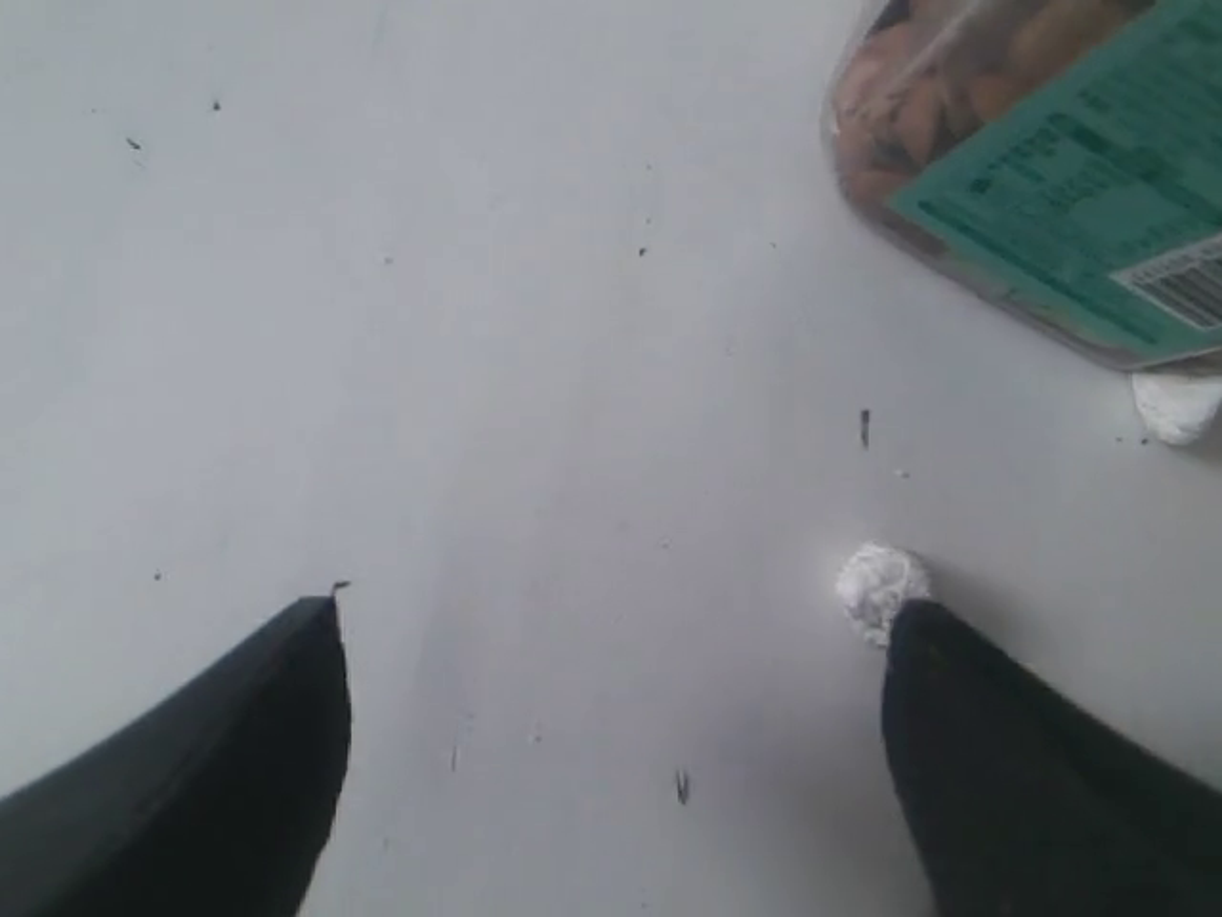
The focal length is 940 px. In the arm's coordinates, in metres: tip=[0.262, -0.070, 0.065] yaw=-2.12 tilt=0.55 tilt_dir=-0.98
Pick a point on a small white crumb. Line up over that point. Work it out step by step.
Small white crumb: at (881, 577)
Going straight down, the gripper lands at: (547, 632)
Offset right in the image ≈ 0.060 m
Offset up in the image ≈ 0.010 m
Image right, in the arm's axes = (cos(yaw), sin(yaw)) = (cos(-2.12), sin(-2.12)) = (-0.522, -0.853)
Image up, in the arm's axes = (-sin(yaw), cos(yaw)) = (0.853, -0.522)
Move = offset right × image right + offset up × image up = 0.060 × (-0.522, -0.853) + 0.010 × (0.853, -0.522) = (-0.023, -0.056) m
Target = tip + move = (0.262, -0.070) + (-0.023, -0.056) = (0.239, -0.126) m
Distance to move = √((-0.023)² + (-0.056)²) = 0.061 m
Already lined up (within 0.02 m)? 0.061 ≥ 0.02, so no
